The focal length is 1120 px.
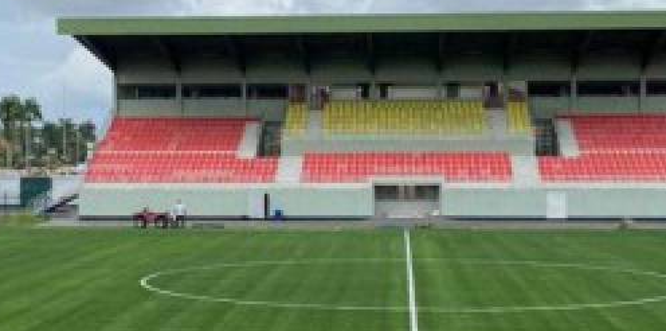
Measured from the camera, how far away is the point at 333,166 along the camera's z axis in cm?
7282

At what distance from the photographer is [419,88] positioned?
79158 mm

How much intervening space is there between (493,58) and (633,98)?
1010 cm

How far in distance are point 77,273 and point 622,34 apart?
46405 mm

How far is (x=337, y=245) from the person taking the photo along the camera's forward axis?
47366 mm

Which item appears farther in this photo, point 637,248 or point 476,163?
point 476,163

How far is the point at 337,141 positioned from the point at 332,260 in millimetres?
35396

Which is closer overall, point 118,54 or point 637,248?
point 637,248

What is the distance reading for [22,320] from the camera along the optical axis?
2470 cm

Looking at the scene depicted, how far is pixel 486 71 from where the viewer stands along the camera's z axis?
78024 millimetres

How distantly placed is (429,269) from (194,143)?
137 ft

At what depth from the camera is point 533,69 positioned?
7776cm

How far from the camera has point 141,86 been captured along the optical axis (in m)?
80.3

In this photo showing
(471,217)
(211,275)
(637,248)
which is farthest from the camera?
(471,217)

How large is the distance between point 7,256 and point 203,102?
38.7 m

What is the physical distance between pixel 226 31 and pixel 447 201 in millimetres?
17391

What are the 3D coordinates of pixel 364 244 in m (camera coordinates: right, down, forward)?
(1.38, 3.42, 48.46)

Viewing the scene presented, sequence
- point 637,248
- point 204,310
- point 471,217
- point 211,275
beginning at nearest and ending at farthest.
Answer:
1. point 204,310
2. point 211,275
3. point 637,248
4. point 471,217

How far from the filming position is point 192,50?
77.7 m

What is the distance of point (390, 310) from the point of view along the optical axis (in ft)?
86.2

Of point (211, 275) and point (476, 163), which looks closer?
point (211, 275)

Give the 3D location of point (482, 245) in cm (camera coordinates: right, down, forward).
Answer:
(645, 344, 4775)

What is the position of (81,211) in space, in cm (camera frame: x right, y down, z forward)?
(-1600, 297, 7142)
